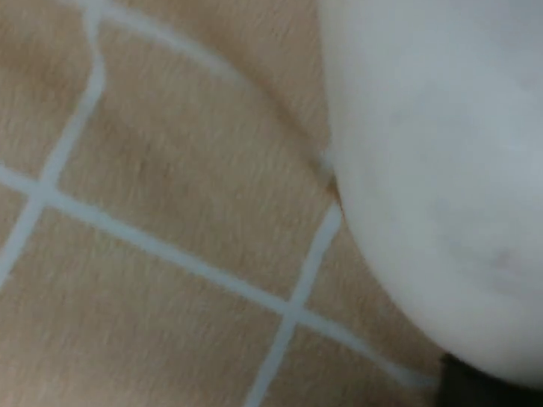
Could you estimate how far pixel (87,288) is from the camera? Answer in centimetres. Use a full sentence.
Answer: In this image, the depth of pixel (87,288) is roughly 10.8 cm.
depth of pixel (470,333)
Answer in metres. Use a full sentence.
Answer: The depth of pixel (470,333) is 0.101 m.
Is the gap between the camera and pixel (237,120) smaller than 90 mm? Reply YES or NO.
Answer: NO
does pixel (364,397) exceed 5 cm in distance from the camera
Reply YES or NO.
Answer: YES
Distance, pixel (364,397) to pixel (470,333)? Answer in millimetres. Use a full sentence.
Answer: Pixel (364,397) and pixel (470,333) sit about 26 mm from each other.
